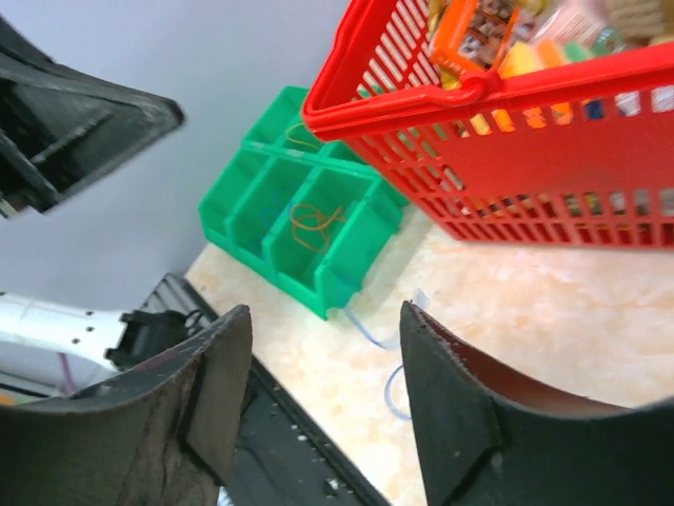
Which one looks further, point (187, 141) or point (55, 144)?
point (187, 141)

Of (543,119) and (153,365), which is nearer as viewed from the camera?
(153,365)

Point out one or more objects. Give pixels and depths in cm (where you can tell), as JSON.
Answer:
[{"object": "green tray", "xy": [348, 276], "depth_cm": 50.1}, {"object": "orange cable", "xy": [312, 219]}]

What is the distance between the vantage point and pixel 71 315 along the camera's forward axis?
0.490 meters

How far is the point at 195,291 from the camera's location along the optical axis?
745mm

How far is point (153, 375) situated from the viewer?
0.083m

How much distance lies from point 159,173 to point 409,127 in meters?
0.619

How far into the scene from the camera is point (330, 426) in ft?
1.484

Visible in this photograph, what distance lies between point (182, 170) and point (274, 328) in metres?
0.392

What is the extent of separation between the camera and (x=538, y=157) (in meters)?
0.280

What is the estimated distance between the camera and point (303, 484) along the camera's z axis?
0.431 metres

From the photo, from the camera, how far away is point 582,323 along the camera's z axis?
0.358 m

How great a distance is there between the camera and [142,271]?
0.804 metres

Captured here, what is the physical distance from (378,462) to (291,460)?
4.25 inches

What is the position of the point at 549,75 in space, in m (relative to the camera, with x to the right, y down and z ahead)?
(0.108, -0.092, 0.208)

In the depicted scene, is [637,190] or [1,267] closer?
[637,190]

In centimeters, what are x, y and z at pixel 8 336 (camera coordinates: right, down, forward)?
(-38.1, 9.3, 47.3)
